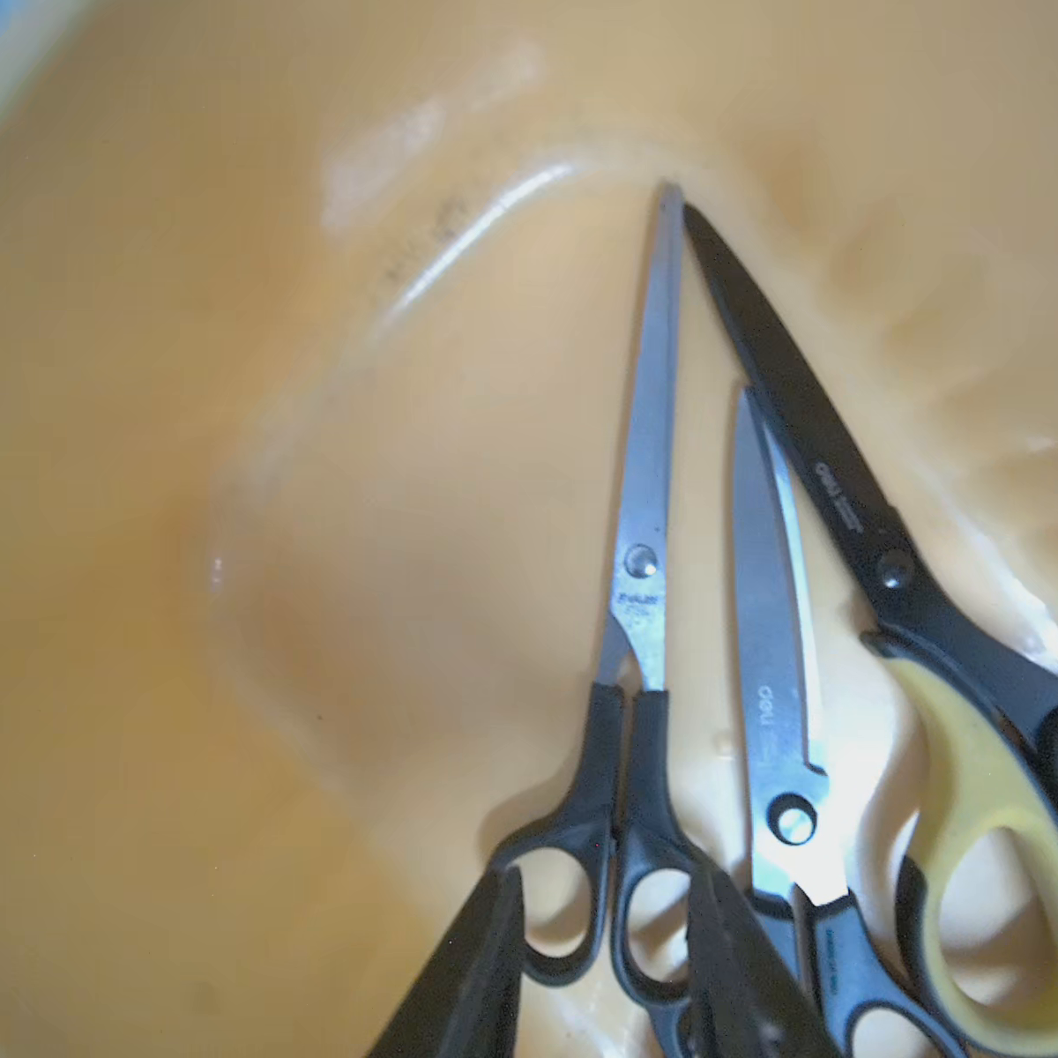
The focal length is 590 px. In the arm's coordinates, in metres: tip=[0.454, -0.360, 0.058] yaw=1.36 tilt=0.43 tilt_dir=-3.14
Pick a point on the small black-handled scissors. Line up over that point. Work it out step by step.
Small black-handled scissors: pixel (616, 828)
Where the gripper would land: (632, 782)
Offset right in the image: about -0.003 m
Offset up in the image: about -0.011 m
Image right, in the arm's axes = (cos(yaw), sin(yaw)) = (cos(1.36), sin(1.36)) = (0.209, 0.978)
Image up, in the arm's axes = (-sin(yaw), cos(yaw)) = (-0.978, 0.209)
Move = offset right * image right + offset up * image up = -0.003 * (0.209, 0.978) + (-0.011) * (-0.978, 0.209) = (0.010, -0.005) m
Goal = tip + move = (0.454, -0.360) + (0.010, -0.005) = (0.464, -0.365) m
Length of the move = sqrt(0.010^2 + (-0.005)^2) = 0.011 m
Lined up already (within 0.02 m)? 0.011 < 0.02, so yes
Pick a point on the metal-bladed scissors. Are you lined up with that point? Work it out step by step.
Metal-bladed scissors: pixel (1022, 740)
Where the gripper would land: (632, 782)
Offset right in the image: about 0.081 m
Offset up in the image: about 0.010 m
Image right, in the arm's axes = (cos(yaw), sin(yaw)) = (cos(1.36), sin(1.36)) = (0.209, 0.978)
Image up, in the arm's axes = (-sin(yaw), cos(yaw)) = (-0.978, 0.209)
Move = offset right * image right + offset up * image up = 0.081 * (0.209, 0.978) + 0.010 * (-0.978, 0.209) = (0.007, 0.081) m
Goal = tip + move = (0.454, -0.360) + (0.007, 0.081) = (0.461, -0.279) m
Length of the move = sqrt(0.007^2 + 0.081^2) = 0.081 m
Lined up (within 0.02 m)? 0.081 >= 0.02, so no
